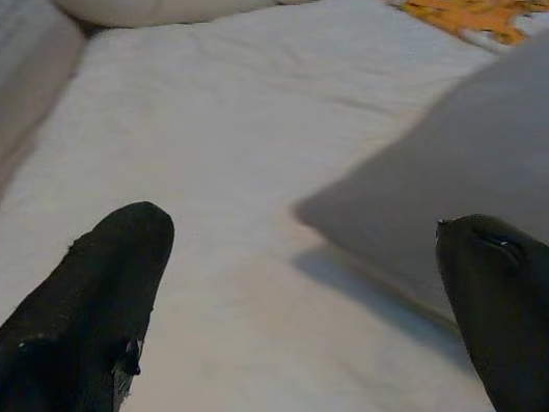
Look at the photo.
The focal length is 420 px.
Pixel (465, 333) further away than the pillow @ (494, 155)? No
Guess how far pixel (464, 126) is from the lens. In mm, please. 293 millimetres
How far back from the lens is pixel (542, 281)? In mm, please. 70 millimetres
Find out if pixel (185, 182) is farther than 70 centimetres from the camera No
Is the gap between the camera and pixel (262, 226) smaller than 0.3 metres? No
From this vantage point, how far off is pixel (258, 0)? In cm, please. 94.6 centimetres
